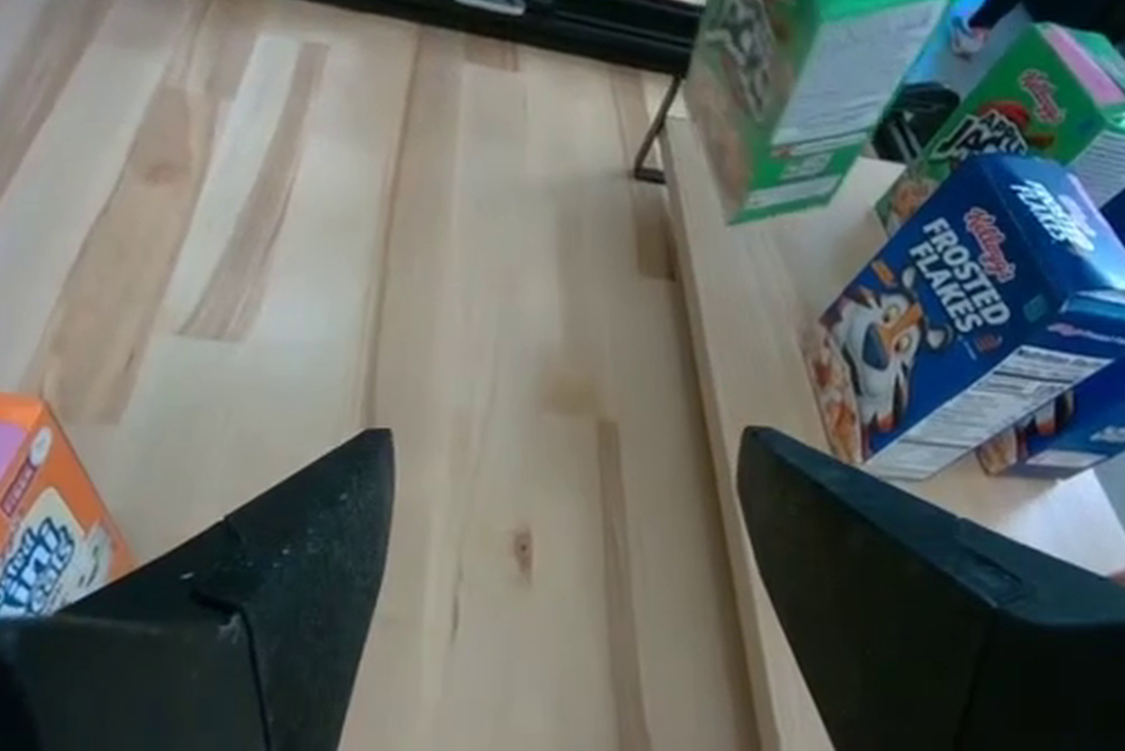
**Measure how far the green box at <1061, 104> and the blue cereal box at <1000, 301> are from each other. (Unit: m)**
0.142m.

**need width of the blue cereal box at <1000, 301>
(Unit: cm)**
8.3cm.

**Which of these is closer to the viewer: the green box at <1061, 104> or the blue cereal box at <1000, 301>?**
The blue cereal box.

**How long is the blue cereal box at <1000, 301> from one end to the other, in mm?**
125mm.

